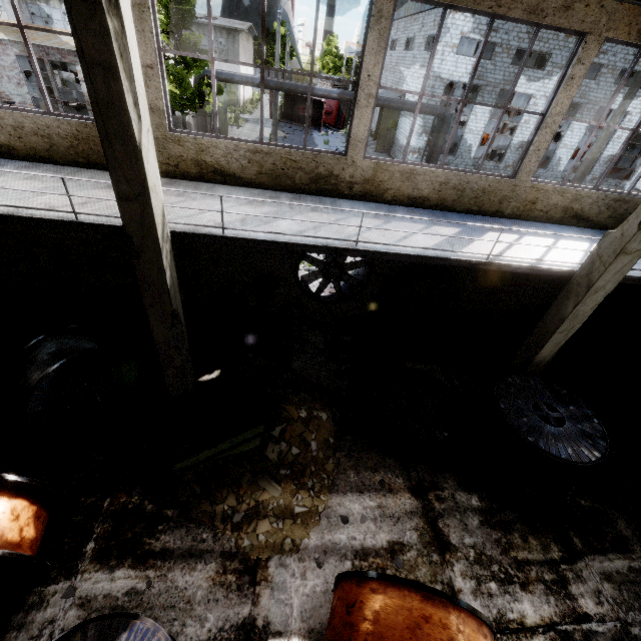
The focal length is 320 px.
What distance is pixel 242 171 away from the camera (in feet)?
23.4

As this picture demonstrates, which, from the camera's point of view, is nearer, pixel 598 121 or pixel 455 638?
pixel 455 638

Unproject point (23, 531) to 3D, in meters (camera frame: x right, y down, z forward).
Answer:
(-3.92, 2.78, 4.23)

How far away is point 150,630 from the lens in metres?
3.98

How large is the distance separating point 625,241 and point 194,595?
8998 mm

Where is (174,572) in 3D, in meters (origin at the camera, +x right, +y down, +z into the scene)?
(-2.33, 4.02, 5.12)

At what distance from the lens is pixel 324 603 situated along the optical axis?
5.08m

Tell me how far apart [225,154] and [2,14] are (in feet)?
215

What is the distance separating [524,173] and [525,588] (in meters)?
8.45

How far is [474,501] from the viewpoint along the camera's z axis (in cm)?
664

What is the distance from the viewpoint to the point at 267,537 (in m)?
5.64

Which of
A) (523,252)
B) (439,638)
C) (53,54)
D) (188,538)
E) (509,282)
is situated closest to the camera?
(439,638)

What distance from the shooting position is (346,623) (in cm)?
376

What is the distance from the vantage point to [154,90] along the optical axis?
612cm

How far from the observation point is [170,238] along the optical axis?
5.54 metres

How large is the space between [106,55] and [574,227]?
10286 mm

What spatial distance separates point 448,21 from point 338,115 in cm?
1982

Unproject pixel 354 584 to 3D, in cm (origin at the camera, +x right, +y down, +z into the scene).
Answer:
(42, 333, 404)

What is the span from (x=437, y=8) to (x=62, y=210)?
32.6m

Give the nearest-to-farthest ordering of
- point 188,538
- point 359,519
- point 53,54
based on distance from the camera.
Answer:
point 188,538
point 359,519
point 53,54

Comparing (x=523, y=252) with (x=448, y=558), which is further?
(x=523, y=252)

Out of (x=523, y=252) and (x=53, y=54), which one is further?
(x=53, y=54)

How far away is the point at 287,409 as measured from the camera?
6953 millimetres
